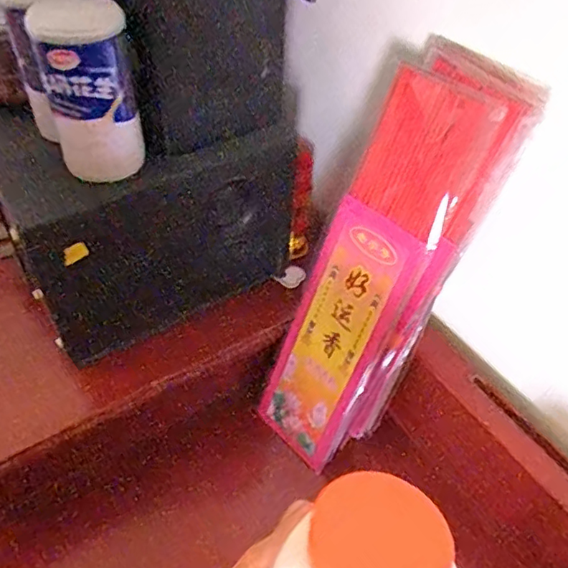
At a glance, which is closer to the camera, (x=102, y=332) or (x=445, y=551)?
(x=445, y=551)

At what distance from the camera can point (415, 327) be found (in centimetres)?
51.2

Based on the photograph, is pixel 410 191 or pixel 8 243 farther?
pixel 8 243

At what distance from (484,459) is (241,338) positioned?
0.28m

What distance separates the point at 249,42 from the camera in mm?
461

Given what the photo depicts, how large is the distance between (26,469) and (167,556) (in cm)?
19.1

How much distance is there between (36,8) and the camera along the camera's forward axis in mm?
380

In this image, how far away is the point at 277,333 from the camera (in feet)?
2.06

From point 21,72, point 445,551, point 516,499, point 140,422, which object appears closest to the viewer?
point 445,551

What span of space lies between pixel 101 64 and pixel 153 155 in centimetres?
9.5

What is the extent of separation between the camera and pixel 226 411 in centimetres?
64.7

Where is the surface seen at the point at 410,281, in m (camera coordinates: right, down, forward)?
(0.110, -0.002, 0.478)

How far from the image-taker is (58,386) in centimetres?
57.3

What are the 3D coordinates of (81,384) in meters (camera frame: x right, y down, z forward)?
(-0.214, 0.107, 0.583)

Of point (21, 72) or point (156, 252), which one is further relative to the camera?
point (156, 252)

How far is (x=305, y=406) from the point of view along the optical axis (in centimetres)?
58.6

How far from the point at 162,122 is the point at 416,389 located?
35.2 cm

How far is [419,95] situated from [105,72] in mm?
239

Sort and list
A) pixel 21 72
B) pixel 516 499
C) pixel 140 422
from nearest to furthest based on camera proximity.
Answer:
1. pixel 21 72
2. pixel 516 499
3. pixel 140 422

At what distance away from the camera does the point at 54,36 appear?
0.37 meters

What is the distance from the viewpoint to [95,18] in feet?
1.23

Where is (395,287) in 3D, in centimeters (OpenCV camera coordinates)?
(9.8, 0.3, 48.5)

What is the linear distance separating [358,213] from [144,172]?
192mm
